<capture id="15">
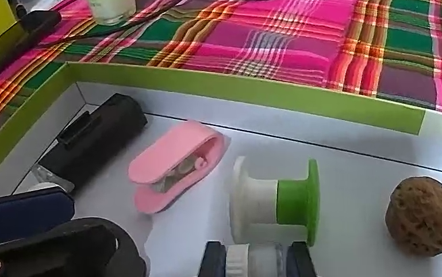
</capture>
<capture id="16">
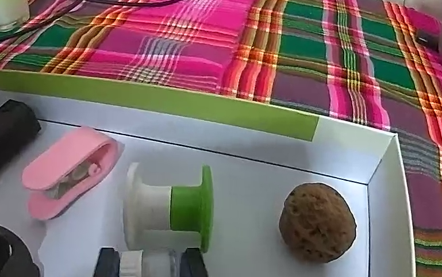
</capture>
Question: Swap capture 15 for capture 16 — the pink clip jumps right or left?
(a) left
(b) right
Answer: (a) left

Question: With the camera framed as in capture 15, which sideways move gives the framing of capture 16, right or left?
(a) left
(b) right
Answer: (b) right

